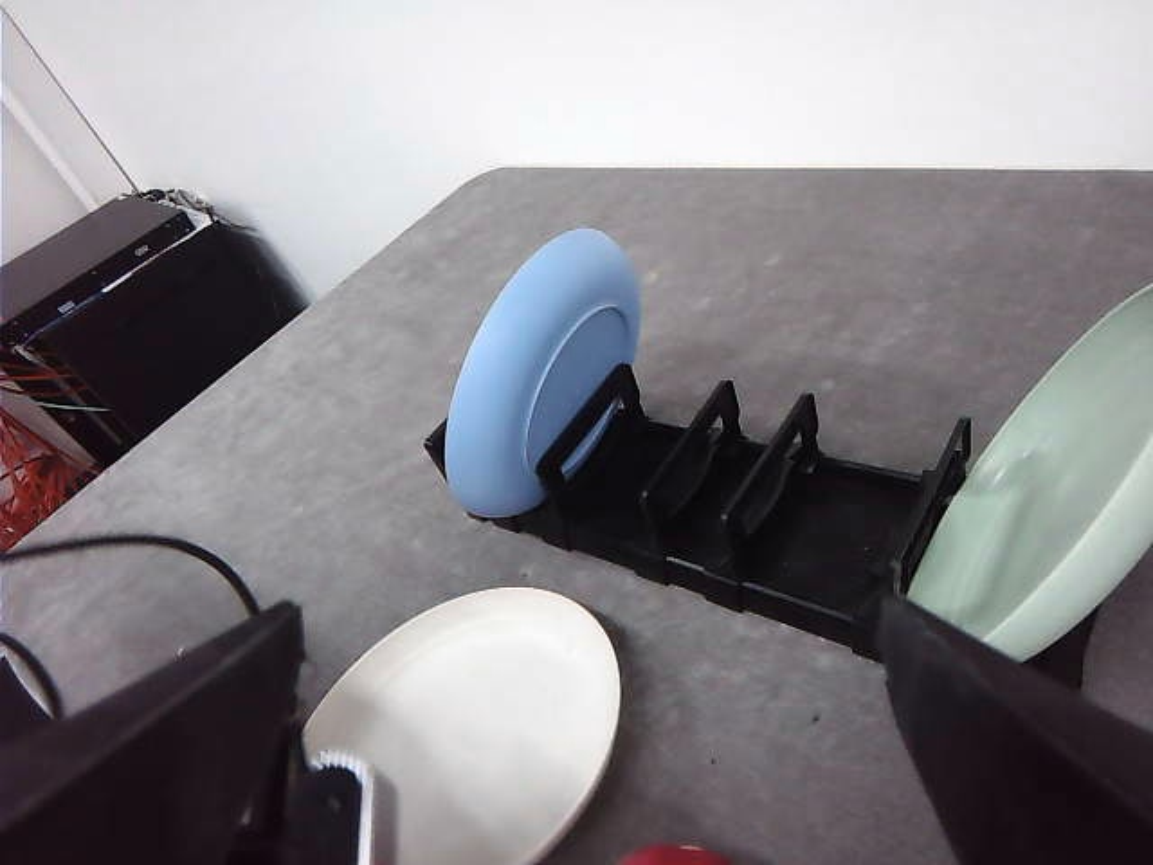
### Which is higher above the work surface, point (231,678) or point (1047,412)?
Point (231,678) is higher.

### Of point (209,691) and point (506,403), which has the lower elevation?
It's point (506,403).

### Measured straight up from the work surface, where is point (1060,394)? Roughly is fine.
It's 8cm up.

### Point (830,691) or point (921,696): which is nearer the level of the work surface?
Point (830,691) is lower.

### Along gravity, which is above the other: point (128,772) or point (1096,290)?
Point (128,772) is higher.

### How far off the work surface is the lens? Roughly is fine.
The camera is at 40cm.

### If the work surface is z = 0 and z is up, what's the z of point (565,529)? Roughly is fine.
It's 2cm up.

